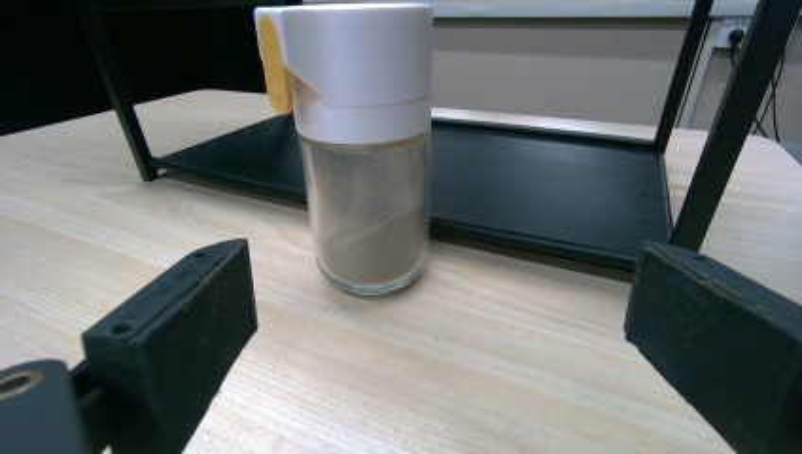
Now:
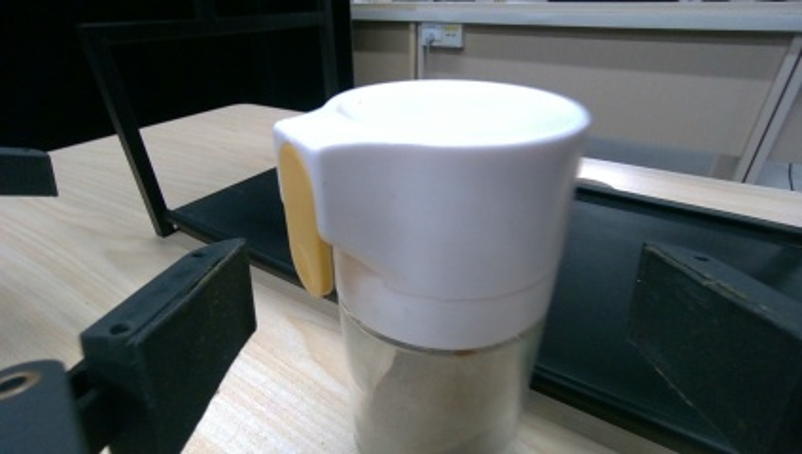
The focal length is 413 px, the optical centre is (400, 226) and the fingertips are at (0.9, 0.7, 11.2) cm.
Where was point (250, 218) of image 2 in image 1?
[225, 160]
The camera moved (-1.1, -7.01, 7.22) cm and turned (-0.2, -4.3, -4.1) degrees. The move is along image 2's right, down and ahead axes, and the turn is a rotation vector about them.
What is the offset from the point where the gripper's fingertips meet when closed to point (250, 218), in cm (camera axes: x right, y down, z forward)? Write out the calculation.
Same point in image 1: (225, 160)
Lens distortion: small
Without the rotation = (225, 160) rotated by (0.2, 4.3, 4.1) degrees = (265, 149)
Disparity in y = 149 - 218 = -69 px
Pixels from centre = 149 - 226 = -77 px
Depth = (focal length * move down - pixels from centre * move ahead) / disparity = (413 * (-7.01) - (-77) * 7.22) / (-69) = (-2895.13 - (-555.94)) / (-69) = -2339.19 / (-69) = 33.9 cm
Right of the camera = (x - centre x) * depth / focal length = (250 - 400) * 33.9 / 413 = -12.3 cm
Down from the camera = (y - centre y) * depth / focal length = (218 - 226) * 33.9 / 413 = -0.7 cm
From the fingertips = (right, down, depth) - fingertips = (-12.3, -0.7, 33.9) - (0.9, 0.7, 11.2) = (-13.2, -1.4, 22.7) cm
Would closing now pinch that exact spot? no
